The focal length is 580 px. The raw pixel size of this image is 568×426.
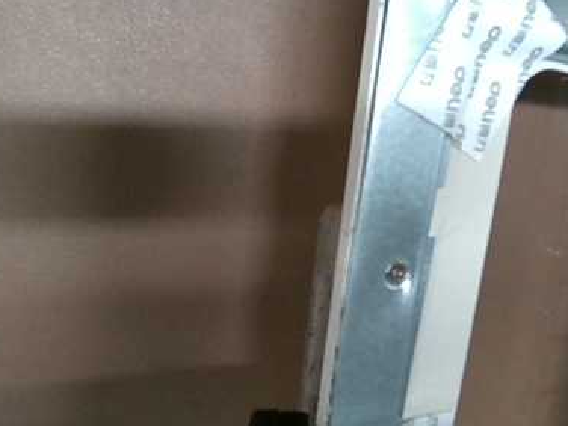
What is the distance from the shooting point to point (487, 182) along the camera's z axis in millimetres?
128

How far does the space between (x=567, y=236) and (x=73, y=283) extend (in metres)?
0.18

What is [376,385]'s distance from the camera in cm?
12.9

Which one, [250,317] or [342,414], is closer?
[342,414]

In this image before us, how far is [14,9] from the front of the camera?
0.16m

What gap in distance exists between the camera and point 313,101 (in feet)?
0.60

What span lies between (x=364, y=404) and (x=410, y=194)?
0.159 feet

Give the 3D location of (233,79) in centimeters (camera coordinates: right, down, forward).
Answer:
(-1.5, -4.0, 17.6)

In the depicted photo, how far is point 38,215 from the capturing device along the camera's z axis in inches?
6.67

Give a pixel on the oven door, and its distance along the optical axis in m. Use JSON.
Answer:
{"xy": [393, 219], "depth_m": 0.123}

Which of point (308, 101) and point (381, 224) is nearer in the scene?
point (381, 224)

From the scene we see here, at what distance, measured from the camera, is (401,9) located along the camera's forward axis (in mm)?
115

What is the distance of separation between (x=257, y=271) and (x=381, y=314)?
0.229 ft

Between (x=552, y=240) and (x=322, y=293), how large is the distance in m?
0.11

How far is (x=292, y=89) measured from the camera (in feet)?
0.59

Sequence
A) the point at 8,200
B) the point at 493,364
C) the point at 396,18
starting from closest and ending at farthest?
1. the point at 396,18
2. the point at 8,200
3. the point at 493,364

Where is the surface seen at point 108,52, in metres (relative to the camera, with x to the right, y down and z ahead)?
(-0.048, -0.044, 0.166)

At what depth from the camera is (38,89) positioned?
6.44 inches
